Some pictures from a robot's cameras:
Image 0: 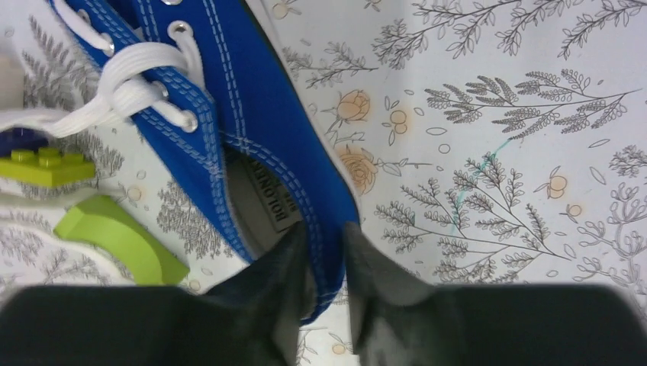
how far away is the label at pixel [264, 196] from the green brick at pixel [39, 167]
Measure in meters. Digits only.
0.13

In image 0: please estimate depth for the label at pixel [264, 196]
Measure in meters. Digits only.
0.15

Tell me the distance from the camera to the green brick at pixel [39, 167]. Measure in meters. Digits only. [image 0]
0.18

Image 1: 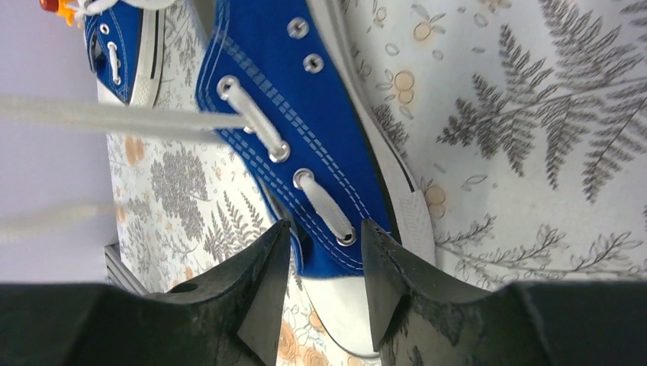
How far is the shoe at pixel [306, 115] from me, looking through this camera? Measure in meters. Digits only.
0.15

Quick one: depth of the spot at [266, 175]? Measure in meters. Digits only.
0.15

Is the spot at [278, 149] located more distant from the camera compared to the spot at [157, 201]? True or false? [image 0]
False

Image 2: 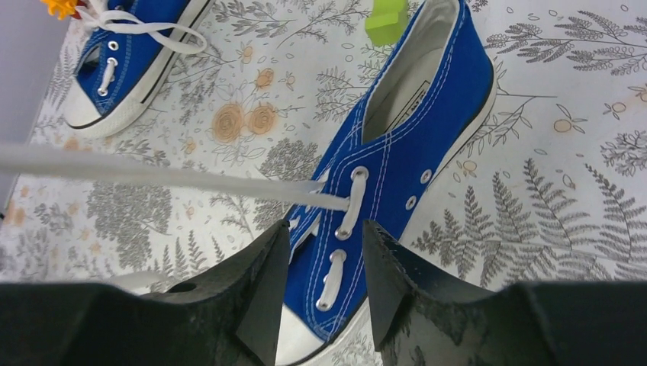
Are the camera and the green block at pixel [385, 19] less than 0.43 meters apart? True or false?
True

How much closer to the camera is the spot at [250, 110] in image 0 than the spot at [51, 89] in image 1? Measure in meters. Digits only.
0.43

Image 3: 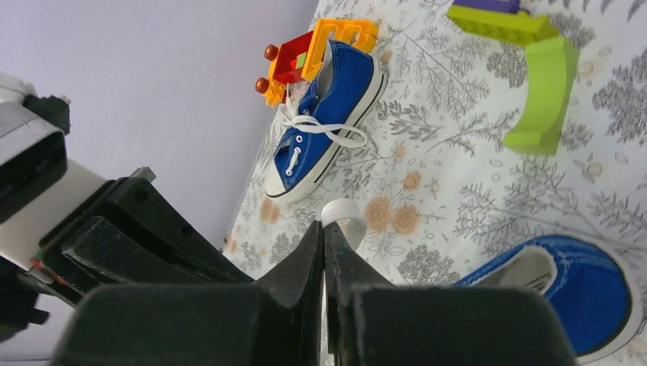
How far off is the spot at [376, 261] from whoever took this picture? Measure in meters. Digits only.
0.33

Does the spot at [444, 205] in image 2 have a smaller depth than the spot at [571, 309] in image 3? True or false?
False

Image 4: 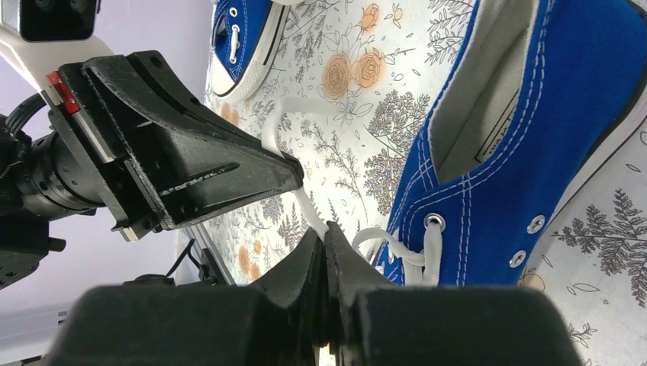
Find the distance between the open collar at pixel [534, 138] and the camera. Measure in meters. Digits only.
0.11

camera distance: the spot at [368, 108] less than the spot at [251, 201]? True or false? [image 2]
True

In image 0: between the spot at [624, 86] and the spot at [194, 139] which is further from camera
spot at [624, 86]

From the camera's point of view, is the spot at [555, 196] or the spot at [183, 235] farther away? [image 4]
spot at [183, 235]

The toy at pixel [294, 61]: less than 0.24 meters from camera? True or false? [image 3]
False

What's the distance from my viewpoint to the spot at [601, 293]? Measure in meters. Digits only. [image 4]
0.15

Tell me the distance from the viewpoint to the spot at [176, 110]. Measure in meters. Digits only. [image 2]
0.35

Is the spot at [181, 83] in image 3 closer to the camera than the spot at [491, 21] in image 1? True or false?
False

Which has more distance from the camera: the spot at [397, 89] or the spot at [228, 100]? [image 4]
spot at [228, 100]

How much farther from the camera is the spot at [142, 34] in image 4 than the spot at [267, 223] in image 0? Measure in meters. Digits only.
0.43

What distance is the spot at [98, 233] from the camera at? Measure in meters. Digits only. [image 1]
0.67

